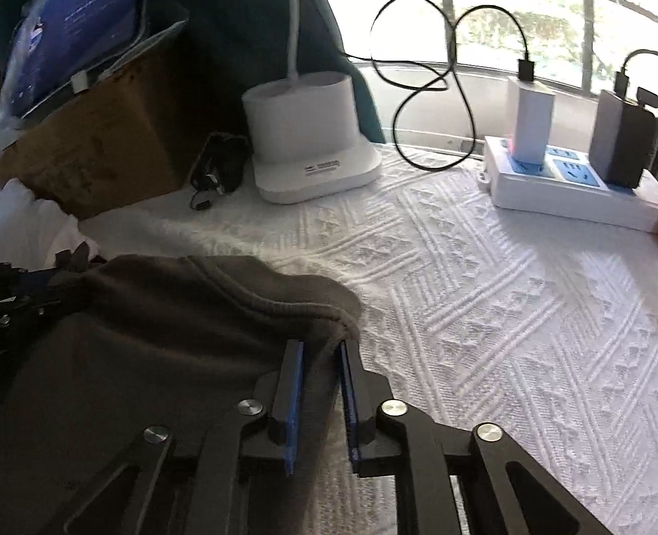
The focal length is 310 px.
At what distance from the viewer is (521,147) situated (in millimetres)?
179

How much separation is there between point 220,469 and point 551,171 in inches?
9.72

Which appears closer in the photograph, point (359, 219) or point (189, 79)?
point (359, 219)

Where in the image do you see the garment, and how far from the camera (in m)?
[164, 340], 0.130 m

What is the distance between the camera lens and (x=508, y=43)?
1.092 m

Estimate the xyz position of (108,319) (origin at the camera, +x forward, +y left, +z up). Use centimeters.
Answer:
(14.1, 12.3, -2.9)

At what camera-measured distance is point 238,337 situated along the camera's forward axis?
0.125 meters

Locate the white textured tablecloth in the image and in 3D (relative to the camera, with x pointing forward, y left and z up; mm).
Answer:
(502, 300), at (145, -91, -17)

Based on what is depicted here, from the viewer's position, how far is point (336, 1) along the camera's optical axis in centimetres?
125.5

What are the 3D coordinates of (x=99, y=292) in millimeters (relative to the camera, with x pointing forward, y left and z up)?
(148, 135, -15)

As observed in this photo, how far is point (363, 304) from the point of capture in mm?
157

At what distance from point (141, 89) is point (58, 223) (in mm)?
142

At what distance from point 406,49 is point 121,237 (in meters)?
1.735

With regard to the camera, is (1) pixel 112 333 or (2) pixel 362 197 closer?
(1) pixel 112 333

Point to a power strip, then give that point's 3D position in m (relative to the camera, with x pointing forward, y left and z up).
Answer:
(573,187), at (0.162, -0.170, 0.055)

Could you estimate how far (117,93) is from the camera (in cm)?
18.2

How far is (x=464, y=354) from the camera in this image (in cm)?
12.9

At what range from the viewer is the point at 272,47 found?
0.691ft

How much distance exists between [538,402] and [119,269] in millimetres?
225

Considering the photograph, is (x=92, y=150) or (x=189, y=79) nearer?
(x=92, y=150)
